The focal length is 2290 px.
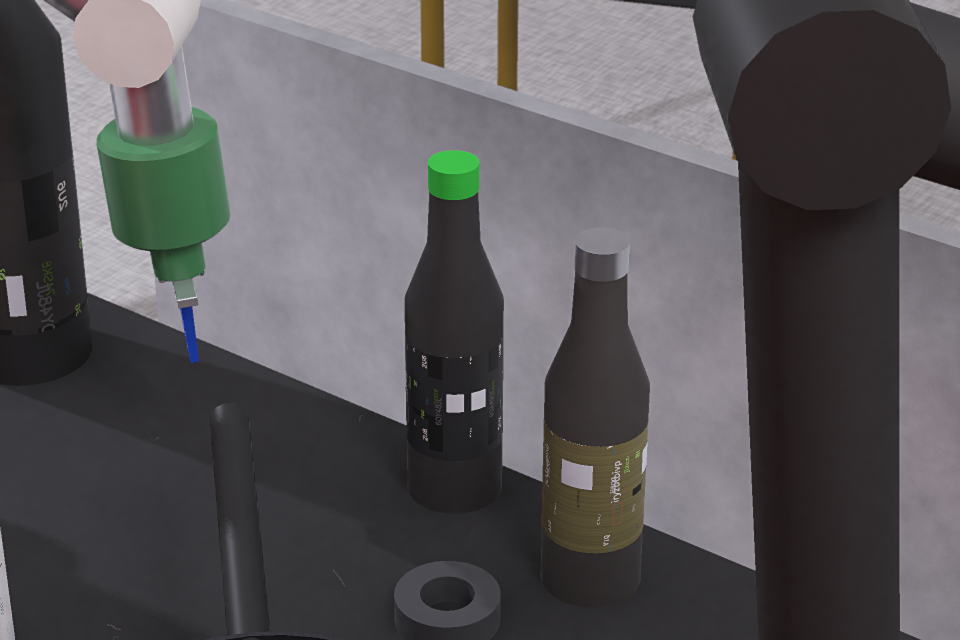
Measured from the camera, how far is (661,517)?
1.686m

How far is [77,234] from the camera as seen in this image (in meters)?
1.531

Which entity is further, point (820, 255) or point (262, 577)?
point (262, 577)

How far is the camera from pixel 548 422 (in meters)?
1.301

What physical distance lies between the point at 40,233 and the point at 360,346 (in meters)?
0.370

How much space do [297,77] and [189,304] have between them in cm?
40.4

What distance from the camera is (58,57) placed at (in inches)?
57.55

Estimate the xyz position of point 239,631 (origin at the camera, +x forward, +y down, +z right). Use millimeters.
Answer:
(1149, 156, -121)

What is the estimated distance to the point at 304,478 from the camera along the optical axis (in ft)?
4.784

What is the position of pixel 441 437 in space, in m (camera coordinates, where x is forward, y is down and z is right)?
(1.398, 0.072, -0.024)

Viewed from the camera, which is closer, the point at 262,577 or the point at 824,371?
the point at 824,371

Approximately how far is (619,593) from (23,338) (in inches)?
17.84

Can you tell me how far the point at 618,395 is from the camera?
127.6 centimetres

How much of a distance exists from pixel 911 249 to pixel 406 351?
33.0cm

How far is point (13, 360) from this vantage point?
1538 mm

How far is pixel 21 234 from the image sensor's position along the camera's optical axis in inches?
58.67

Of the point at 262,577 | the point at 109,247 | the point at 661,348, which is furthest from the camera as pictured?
the point at 109,247

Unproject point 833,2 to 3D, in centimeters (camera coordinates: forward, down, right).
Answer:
(66.8, -9.3, 10.3)

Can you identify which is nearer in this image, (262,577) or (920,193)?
(262,577)

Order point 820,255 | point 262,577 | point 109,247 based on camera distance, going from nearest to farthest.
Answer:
point 820,255, point 262,577, point 109,247

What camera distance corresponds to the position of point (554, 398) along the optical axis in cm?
128.7

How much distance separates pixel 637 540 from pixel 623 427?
0.089 metres

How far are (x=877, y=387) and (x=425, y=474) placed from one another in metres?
0.691
